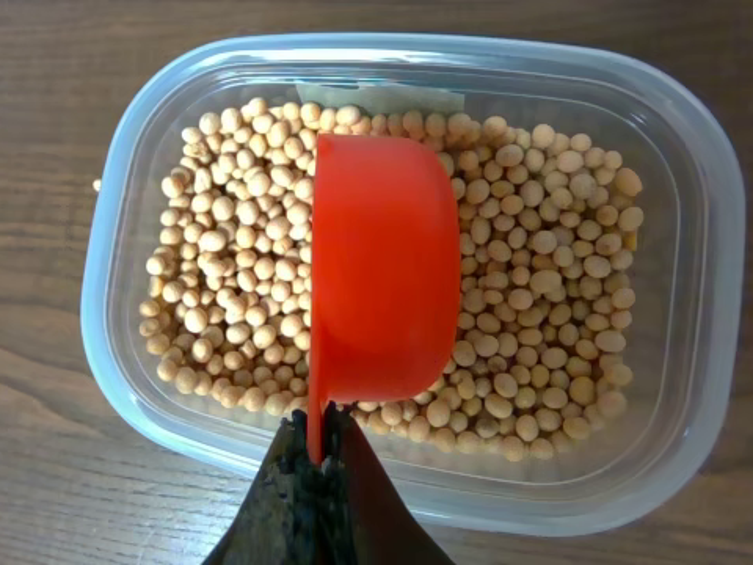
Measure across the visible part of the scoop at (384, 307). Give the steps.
Actual span ~ 5.4 cm
Edges: (382, 401), (389, 139)
Apparent span = sqrt((389 - 382)**2 + (401 - 139)**2) = 262 px
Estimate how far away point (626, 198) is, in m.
0.136
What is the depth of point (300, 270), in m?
0.157
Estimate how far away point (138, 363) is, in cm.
14.5
